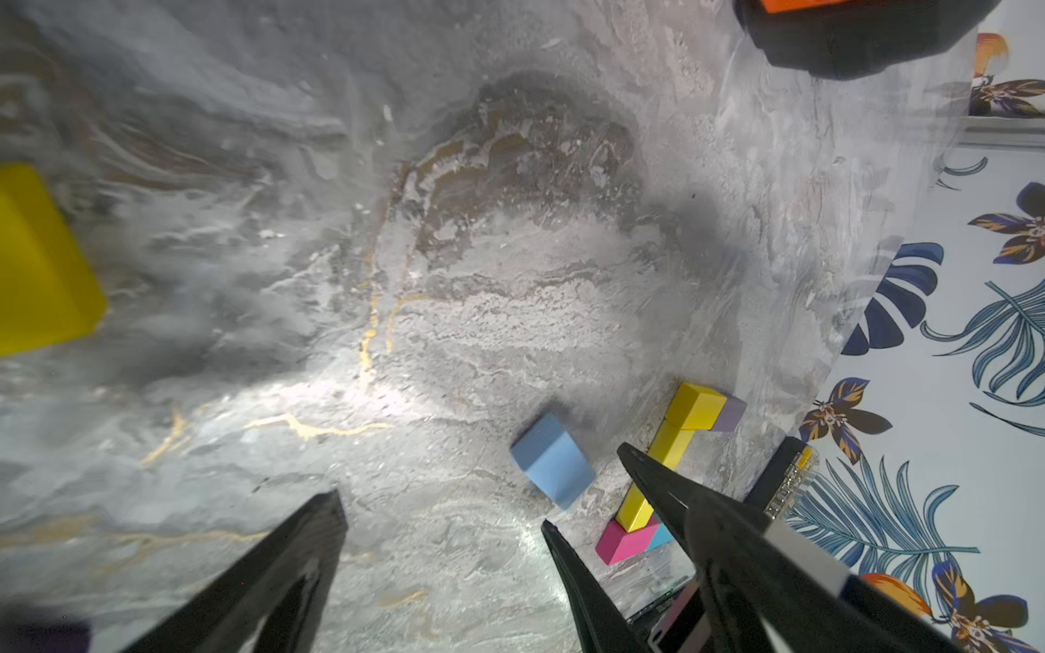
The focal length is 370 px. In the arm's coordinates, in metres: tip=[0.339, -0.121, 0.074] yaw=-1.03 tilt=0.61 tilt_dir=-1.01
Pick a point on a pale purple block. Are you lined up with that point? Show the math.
Pale purple block: pixel (734, 412)
Where the gripper would land if lowered straight down: (420, 386)
Error right in the picture ≈ 0.273 m
Error up in the picture ≈ -0.137 m
Picture right, in the arm's axes = (cos(yaw), sin(yaw)) = (cos(-1.03), sin(-1.03)) = (0.515, -0.857)
Picture up, in the arm's axes = (-sin(yaw), cos(yaw)) = (0.857, 0.515)
Move = error right × picture right + error up × picture up = 0.273 × (0.515, -0.857) + (-0.137) × (0.857, 0.515) = (0.023, -0.305) m
Target = tip + move = (0.339, -0.121) + (0.023, -0.305) = (0.362, -0.426) m
Distance to move = √(0.023² + (-0.305)²) = 0.306 m
Lined up (within 0.02 m)? 0.306 ≥ 0.02, so no
